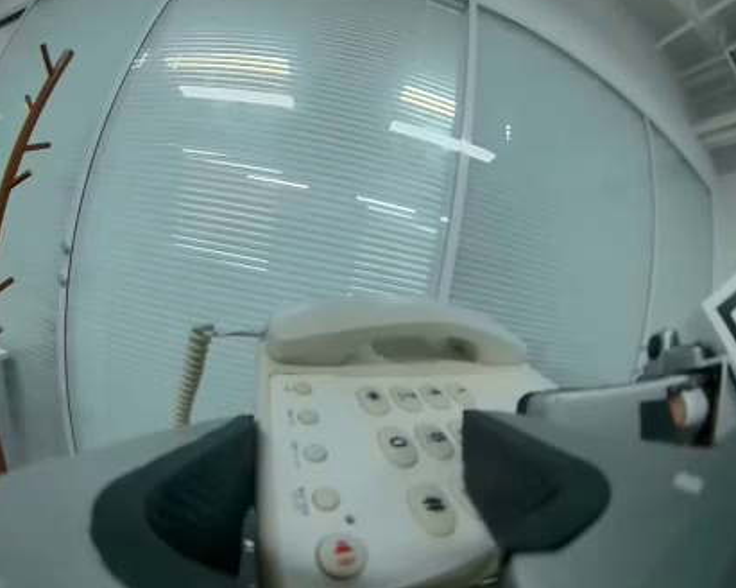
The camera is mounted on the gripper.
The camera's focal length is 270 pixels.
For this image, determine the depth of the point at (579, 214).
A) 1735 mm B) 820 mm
B
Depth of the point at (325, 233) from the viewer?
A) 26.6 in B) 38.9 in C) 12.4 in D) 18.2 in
A
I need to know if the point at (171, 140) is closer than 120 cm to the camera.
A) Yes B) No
A
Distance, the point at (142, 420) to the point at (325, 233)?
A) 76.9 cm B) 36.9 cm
A
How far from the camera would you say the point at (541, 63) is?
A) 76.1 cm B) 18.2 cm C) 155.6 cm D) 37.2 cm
A
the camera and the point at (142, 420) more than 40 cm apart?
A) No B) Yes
B
